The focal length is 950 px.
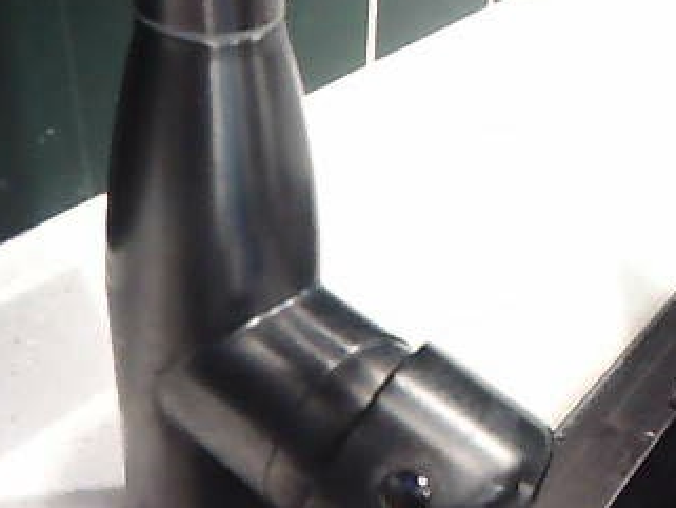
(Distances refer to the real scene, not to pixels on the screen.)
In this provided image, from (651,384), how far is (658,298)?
4.9 cm

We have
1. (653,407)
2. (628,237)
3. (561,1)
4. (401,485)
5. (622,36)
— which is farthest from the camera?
(622,36)

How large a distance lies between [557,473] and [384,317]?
0.082 metres

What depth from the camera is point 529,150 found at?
40.4 centimetres

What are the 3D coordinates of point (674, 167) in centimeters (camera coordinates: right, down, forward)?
(14.5, -3.7, 39.8)

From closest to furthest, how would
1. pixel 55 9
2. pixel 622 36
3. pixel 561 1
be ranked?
pixel 55 9, pixel 561 1, pixel 622 36

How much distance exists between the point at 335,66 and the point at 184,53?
0.174m

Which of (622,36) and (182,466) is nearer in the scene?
(182,466)

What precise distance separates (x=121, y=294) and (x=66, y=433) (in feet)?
0.337

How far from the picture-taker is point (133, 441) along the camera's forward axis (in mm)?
210

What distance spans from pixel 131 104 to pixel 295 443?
64 millimetres

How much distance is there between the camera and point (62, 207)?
26.3 cm

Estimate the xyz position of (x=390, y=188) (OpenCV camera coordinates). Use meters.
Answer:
(0.019, -0.024, 0.355)

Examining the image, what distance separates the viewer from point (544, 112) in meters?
0.426

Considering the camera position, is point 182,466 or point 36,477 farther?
point 36,477

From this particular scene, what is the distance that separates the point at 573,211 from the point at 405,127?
0.079m

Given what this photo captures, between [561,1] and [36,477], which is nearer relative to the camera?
[36,477]

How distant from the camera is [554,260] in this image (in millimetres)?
346

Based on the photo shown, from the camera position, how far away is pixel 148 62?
0.524ft

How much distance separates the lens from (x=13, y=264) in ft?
0.822

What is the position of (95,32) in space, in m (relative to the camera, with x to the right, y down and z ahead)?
(-0.059, -0.055, 0.243)

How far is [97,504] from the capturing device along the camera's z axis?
0.258 meters

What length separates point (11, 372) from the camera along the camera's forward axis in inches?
10.05
